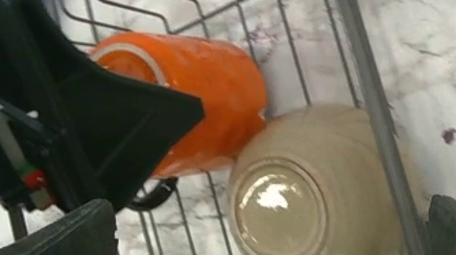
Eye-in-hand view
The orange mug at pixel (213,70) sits 0.311 m from the camera.
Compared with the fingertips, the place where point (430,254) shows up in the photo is lower.
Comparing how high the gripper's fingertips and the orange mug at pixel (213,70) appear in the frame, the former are lower.
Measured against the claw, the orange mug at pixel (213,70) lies left.
